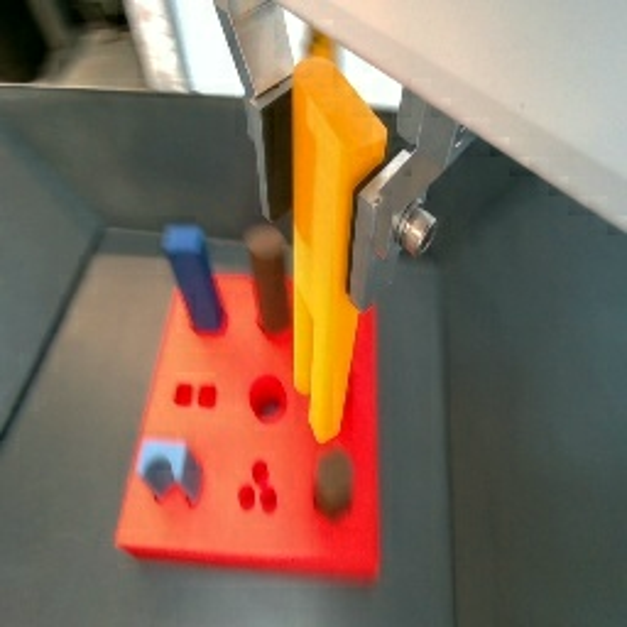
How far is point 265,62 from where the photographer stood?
12.4cm

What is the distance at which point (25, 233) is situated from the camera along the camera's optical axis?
0.495m

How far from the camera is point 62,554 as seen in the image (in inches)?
14.71

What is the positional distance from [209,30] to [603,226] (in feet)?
1.565

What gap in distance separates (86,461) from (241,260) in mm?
259

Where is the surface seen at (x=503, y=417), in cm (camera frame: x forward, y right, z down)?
(36.4, 18.9, 7.5)

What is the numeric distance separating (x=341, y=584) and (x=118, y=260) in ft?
1.409

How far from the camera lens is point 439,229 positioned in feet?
1.609

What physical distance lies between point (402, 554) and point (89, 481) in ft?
1.078

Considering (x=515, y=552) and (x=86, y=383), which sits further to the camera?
(x=86, y=383)

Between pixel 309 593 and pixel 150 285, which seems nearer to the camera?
pixel 309 593

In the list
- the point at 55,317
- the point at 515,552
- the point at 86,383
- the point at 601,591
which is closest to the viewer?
the point at 601,591

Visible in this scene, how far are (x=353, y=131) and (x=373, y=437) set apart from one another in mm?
287

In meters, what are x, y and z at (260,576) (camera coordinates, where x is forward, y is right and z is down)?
(0.360, -0.043, 0.187)

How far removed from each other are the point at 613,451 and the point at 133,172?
560 millimetres

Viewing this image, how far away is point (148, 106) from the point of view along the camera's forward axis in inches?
18.04

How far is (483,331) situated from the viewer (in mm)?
417

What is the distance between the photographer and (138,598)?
355 millimetres

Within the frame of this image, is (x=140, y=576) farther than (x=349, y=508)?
Yes

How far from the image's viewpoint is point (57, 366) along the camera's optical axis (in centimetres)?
46.8

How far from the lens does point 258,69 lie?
0.124 meters

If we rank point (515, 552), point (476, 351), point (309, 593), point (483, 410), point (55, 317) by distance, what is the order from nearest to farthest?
point (515, 552), point (309, 593), point (483, 410), point (476, 351), point (55, 317)

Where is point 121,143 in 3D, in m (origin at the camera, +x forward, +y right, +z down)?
(0.489, -0.239, -0.165)
